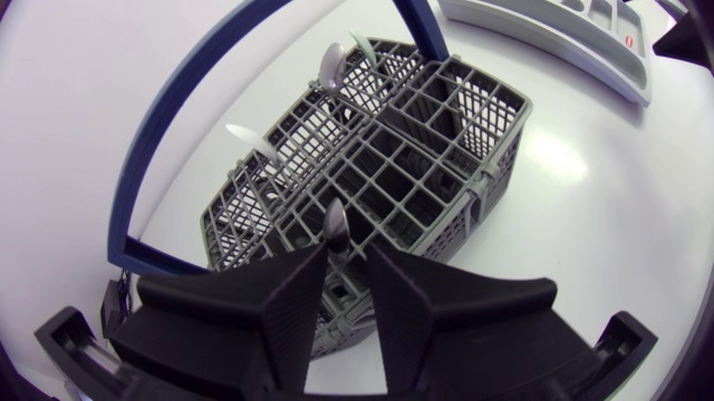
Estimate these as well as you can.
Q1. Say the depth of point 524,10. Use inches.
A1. around 9.5 inches

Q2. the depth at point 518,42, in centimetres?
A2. around 24.9 centimetres

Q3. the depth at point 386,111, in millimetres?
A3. around 144 millimetres

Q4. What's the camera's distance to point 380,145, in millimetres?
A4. around 142 millimetres

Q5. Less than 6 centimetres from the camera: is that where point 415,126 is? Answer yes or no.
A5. no

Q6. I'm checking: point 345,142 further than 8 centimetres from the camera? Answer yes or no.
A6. yes

